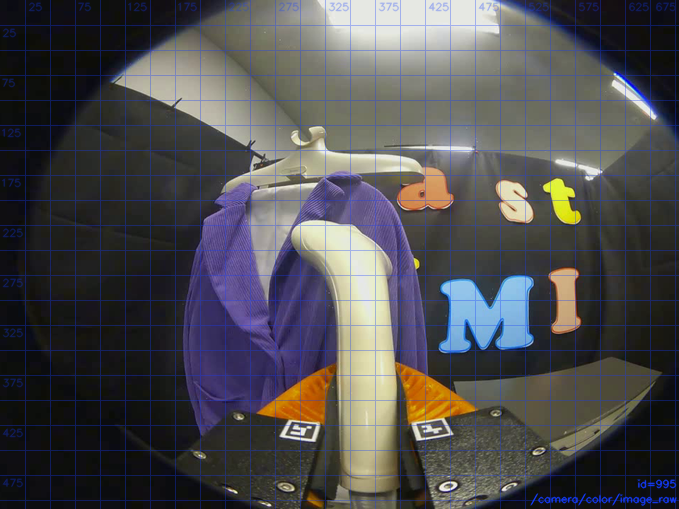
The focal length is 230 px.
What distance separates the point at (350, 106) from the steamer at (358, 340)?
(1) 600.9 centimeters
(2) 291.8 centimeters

2

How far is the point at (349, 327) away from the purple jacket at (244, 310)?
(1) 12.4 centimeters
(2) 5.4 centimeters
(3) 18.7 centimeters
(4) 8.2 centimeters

3

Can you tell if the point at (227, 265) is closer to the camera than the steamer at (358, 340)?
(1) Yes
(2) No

2

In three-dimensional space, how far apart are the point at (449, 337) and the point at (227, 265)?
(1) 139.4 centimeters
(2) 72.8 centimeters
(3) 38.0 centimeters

2

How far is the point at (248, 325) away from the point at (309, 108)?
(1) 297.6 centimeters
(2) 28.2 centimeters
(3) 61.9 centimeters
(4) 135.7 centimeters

1

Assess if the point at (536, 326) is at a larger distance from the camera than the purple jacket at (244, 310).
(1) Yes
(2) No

1

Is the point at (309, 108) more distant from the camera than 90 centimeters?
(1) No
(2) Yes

2

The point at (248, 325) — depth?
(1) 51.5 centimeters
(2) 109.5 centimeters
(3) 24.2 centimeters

3

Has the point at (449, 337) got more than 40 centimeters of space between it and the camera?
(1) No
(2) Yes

2

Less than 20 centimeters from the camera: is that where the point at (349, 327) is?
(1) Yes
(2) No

1

